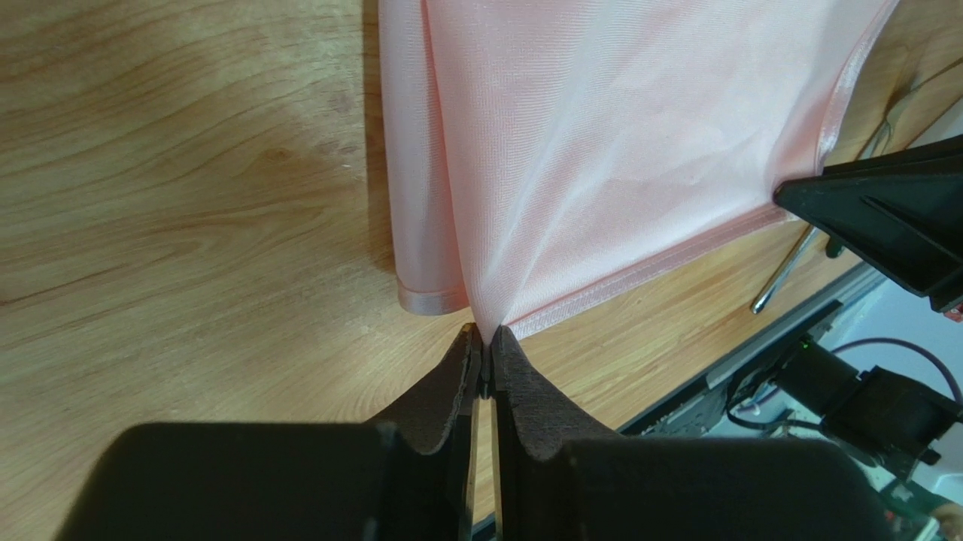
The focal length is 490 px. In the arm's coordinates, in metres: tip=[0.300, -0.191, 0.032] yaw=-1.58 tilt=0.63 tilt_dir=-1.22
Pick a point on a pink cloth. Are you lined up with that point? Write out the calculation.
Pink cloth: at (603, 122)
Going straight down, the gripper lands at: (458, 307)
Error right in the image ≈ 0.061 m
Error up in the image ≈ 0.048 m
Image right, in the arm's axes = (cos(yaw), sin(yaw)) = (cos(-1.58), sin(-1.58)) = (-0.009, -1.000)
Image up, in the arm's axes = (-sin(yaw), cos(yaw)) = (1.000, -0.009)
Move = error right × image right + error up × image up = 0.061 × (-0.009, -1.000) + 0.048 × (1.000, -0.009) = (0.047, -0.061) m
Target = tip + move = (0.300, -0.191) + (0.047, -0.061) = (0.347, -0.252) m
Length of the move = √(0.047² + (-0.061)²) = 0.077 m
Lined up (within 0.02 m)? 0.077 ≥ 0.02, so no
